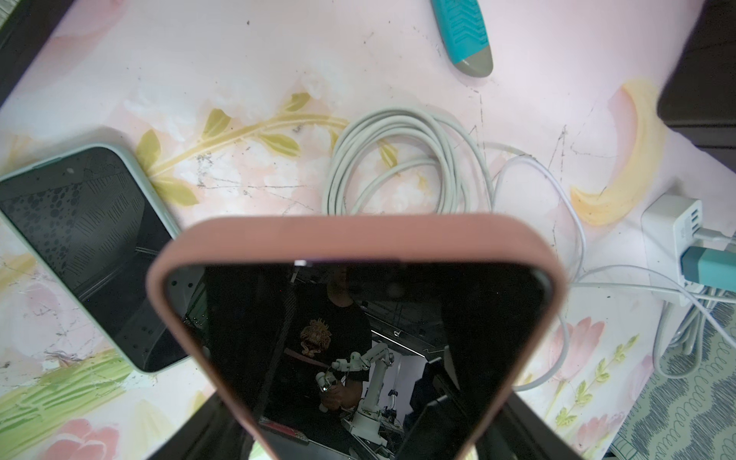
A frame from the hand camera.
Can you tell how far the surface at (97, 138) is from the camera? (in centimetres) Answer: 16.0 centimetres
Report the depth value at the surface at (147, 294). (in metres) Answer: 0.180 metres
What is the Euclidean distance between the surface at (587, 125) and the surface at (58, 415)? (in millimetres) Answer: 525 millimetres
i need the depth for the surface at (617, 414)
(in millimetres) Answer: 462 millimetres
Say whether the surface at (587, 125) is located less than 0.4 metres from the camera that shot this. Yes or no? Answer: Yes
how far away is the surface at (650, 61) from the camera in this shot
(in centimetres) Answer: 27.5 centimetres
